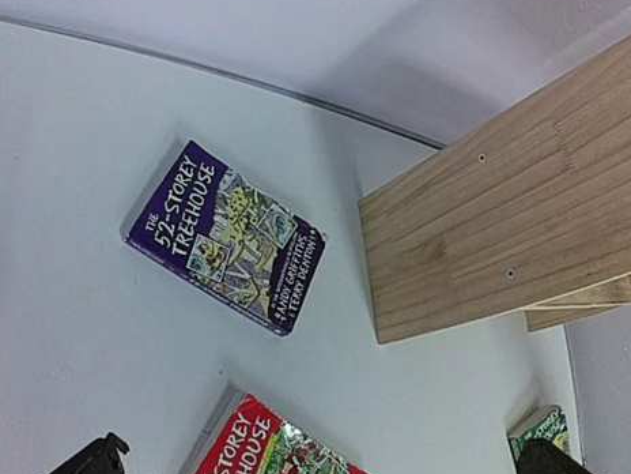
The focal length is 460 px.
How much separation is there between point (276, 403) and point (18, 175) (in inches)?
13.77

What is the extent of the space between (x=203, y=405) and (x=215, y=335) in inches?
2.83

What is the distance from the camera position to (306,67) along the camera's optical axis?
2.006ft

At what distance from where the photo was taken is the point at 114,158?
1.482ft

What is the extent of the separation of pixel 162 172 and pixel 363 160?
31.4 cm

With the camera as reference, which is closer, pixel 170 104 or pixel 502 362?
pixel 170 104

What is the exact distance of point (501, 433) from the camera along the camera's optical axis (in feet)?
2.139

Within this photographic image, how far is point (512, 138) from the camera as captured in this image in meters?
0.445

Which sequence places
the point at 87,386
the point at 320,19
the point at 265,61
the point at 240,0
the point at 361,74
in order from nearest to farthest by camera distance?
the point at 87,386
the point at 240,0
the point at 320,19
the point at 265,61
the point at 361,74

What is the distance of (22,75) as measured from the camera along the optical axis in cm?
41.2

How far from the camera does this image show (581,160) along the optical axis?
1.235 feet

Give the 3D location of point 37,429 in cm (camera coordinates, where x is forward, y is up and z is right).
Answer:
(32.2, -16.4, -23.7)

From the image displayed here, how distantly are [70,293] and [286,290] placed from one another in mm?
224

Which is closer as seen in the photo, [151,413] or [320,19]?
[151,413]

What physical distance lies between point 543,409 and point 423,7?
680mm

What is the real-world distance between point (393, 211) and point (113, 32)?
41.7 cm

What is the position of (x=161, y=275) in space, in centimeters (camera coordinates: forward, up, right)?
(44.1, -3.9, -15.3)

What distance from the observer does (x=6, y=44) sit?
408 millimetres

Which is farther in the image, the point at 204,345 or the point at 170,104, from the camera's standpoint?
the point at 170,104

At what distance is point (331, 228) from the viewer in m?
0.594

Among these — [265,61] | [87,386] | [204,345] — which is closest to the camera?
[87,386]

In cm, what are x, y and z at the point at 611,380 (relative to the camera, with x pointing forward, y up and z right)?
(81.1, -30.7, 62.5)

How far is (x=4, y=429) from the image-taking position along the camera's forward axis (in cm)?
30.5
